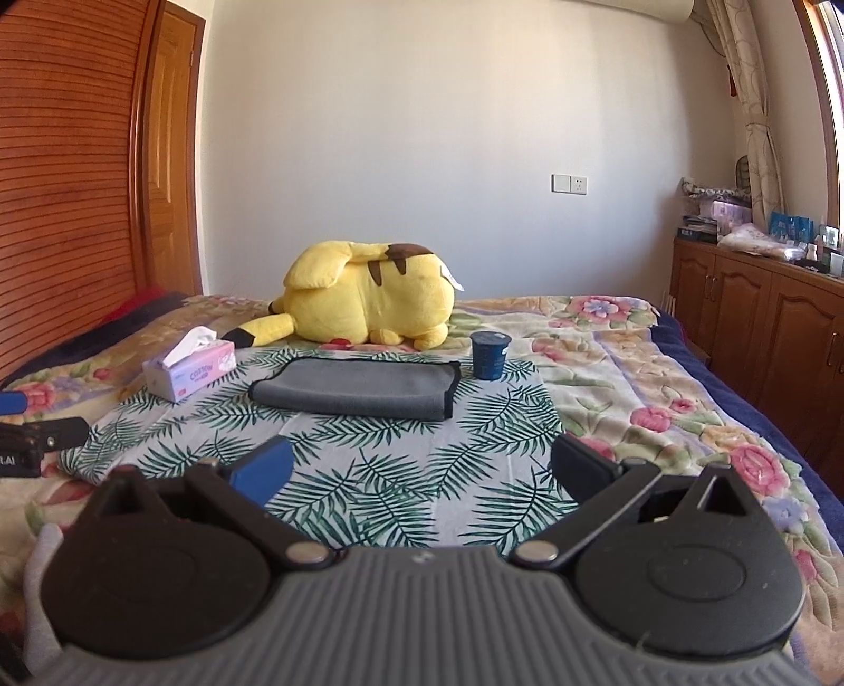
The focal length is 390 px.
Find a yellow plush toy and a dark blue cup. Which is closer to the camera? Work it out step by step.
Yellow plush toy: pixel (385, 294), depth ≈ 82.8 cm
Dark blue cup: pixel (488, 344), depth ≈ 61.5 cm
Depths: 61.5 < 82.8
Closer: dark blue cup
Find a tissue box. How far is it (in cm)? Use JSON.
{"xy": [215, 360], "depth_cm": 60.2}
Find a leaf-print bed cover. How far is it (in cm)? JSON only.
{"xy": [622, 396], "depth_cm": 61.2}
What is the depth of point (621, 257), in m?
1.701
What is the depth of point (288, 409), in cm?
52.9
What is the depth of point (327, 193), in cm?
175.8
